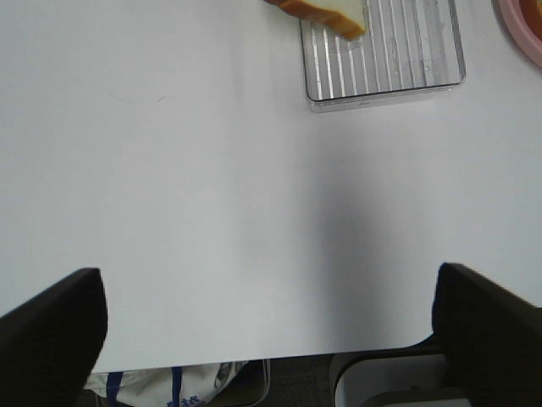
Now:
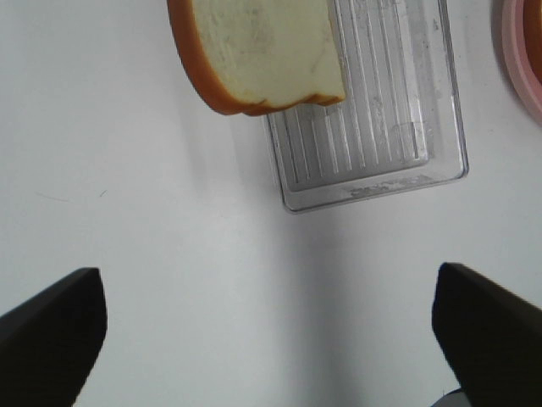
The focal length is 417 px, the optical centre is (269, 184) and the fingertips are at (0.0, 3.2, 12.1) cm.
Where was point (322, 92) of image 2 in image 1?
[345, 14]
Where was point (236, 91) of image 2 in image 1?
out of view
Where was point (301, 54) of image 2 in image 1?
out of view
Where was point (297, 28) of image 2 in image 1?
out of view
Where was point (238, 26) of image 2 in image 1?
out of view
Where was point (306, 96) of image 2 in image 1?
[333, 11]
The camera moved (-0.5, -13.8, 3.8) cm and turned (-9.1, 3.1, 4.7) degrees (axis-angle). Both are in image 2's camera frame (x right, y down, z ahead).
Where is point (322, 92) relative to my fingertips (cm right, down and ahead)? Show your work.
Same point in image 1: (345, 14)
Lens distortion: small
Corrected for the turn = (345, 14) rotated by (9.1, -3.1, -4.7) degrees = (309, -73)
Disparity in y = -73 - 92 = -165 px
Pixels from centre = -73 - 184 = -257 px
Depth = (focal length · move down - pixels from centre · move ahead) / disparity = (417 · (-13.8) - (-257) · 3.8) / (-165) = (-5754.6 - (-976.6)) / (-165) = -4778 / (-165) = 29.0 cm
Right of the camera = (x - centre x) · depth / focal length = (322 - 269) · 29.0 / 417 = 3.7 cm
Down from the camera = (y - centre y) · depth / focal length = (92 - 184) · 29.0 / 417 = -6.4 cm
Offset = (right, down, depth) - fingertips = (3.7, -6.4, 29.0) - (0.0, 3.2, 12.1) = (3.7, -9.6, 16.9) cm
Would the fingertips close on that exact spot? no
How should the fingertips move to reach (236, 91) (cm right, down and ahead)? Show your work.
Same point in image 1: out of view, so can't triangulate
Estimated depth ≈ 23.6 cm
Right of the camera = (x - centre x) · depth / focal length = (236 - 269) · 23.6 / 417 = -1.9 cm
Down from the camera = (y - centre y) · depth / focal length = (91 - 184) · 23.6 / 417 = -5.3 cm
Offset = (right, down, depth) - fingertips = (-1.9, -5.3, 23.6) - (0.0, 3.2, 12.1) = (-1.9, -8.5, 11.5) cm
Would the fingertips close on that exact spot? no
